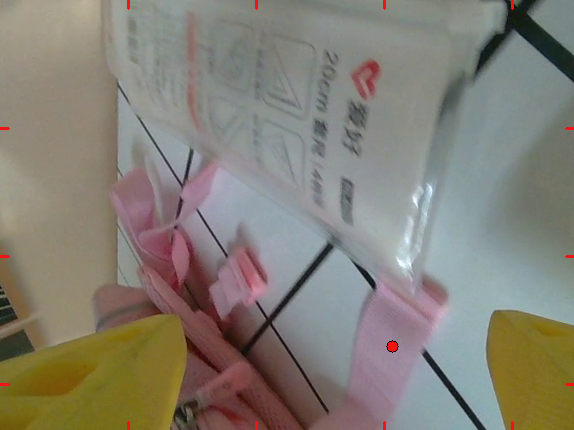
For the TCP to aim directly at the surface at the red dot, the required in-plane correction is 23 millimeters to the right and 53 millimeters down.
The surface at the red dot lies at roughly 156 millimeters from the camera.
